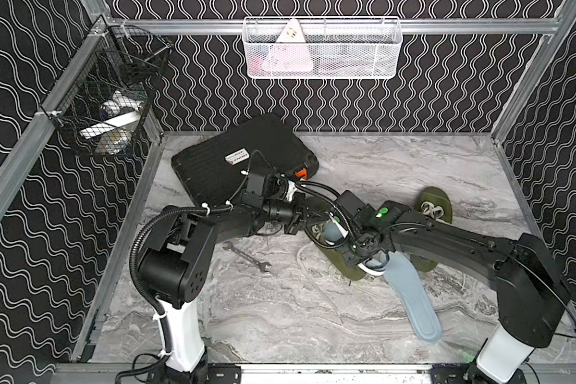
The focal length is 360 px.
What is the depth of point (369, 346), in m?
0.813
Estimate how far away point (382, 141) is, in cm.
121.9
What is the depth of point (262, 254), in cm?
95.5
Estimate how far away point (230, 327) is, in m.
0.852
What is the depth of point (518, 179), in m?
1.165
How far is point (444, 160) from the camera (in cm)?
116.2
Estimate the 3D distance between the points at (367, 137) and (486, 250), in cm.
76.8
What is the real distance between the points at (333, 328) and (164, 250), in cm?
47.6
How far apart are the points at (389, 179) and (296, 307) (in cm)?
48.3
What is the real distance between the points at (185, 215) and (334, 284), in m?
0.474
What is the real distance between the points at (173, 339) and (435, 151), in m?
0.942
